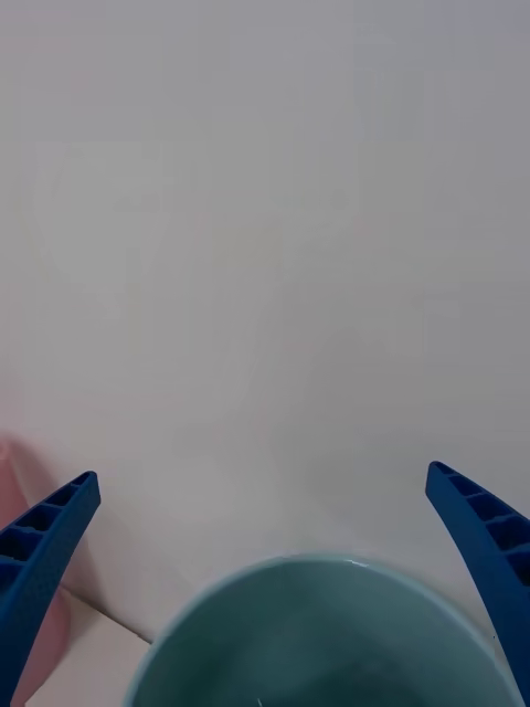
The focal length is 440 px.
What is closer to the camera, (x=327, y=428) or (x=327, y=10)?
(x=327, y=10)

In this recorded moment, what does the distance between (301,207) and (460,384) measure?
0.315ft

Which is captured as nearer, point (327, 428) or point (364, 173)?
point (364, 173)

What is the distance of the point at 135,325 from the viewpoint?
25.8 centimetres

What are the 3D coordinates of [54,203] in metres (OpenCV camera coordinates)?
(-0.121, -0.090, 0.253)

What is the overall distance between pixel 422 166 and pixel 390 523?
0.540 feet

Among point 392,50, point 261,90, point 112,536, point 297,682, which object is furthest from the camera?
point 112,536

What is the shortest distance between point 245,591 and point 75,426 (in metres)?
0.19

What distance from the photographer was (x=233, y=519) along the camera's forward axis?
285 millimetres

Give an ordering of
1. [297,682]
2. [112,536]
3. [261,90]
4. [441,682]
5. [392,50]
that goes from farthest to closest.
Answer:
[112,536] → [297,682] → [441,682] → [261,90] → [392,50]

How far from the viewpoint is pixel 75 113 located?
21.8 cm

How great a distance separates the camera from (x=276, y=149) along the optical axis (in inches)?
6.84

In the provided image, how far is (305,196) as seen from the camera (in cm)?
17.5

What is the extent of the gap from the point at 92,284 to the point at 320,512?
18.9 cm

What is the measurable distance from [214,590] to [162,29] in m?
0.26

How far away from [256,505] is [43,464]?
0.24 meters

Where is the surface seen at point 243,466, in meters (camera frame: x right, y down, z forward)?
(-0.010, 0.065, 0.258)

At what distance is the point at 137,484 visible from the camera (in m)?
0.33

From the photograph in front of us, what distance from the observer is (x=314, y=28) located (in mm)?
150

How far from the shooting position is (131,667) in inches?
16.33

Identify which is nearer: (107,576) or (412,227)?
(412,227)

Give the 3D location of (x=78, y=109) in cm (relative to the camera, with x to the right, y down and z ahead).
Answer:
(-9.2, -12.5, 21.7)

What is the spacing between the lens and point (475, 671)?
0.610 feet
